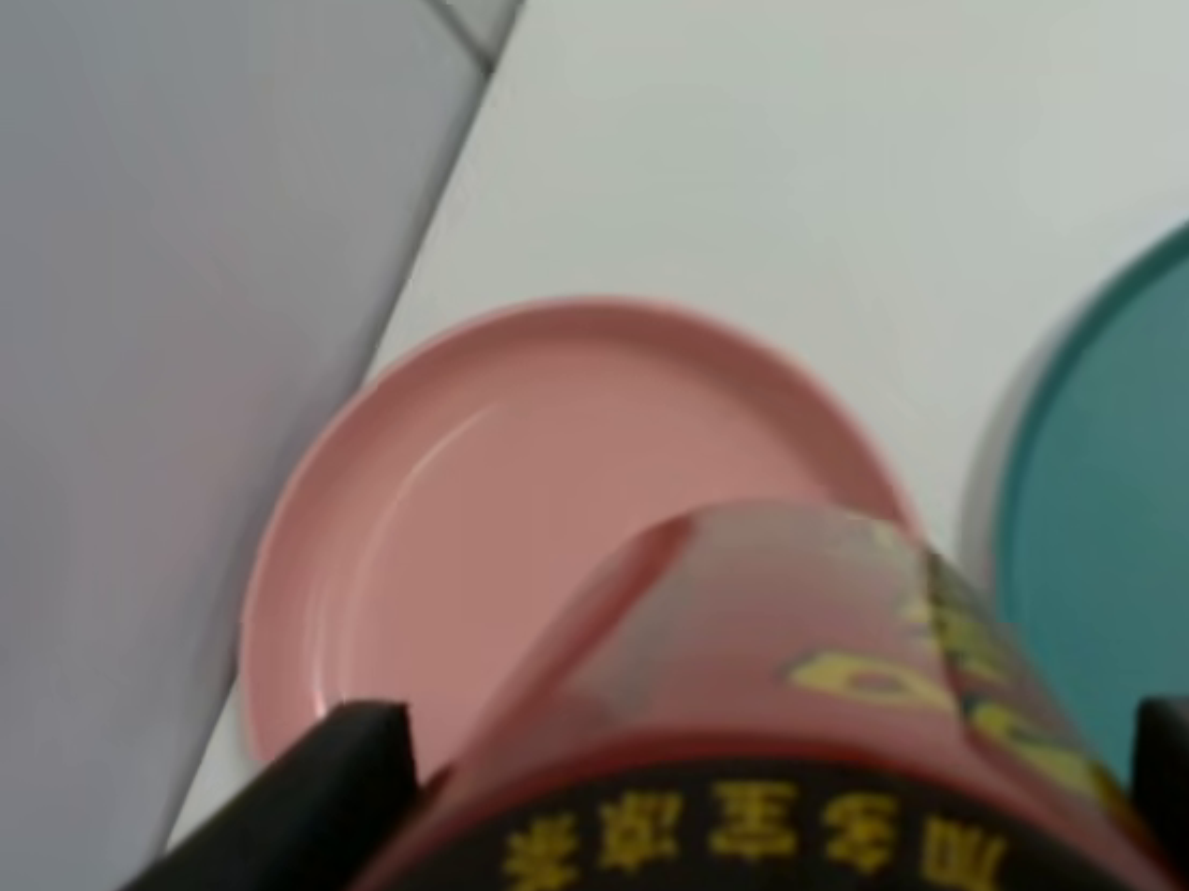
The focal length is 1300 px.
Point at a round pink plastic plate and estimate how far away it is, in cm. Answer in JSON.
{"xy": [550, 428], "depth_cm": 39.6}
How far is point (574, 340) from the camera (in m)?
0.391
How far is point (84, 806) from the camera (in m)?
0.367
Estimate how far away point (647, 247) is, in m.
0.407
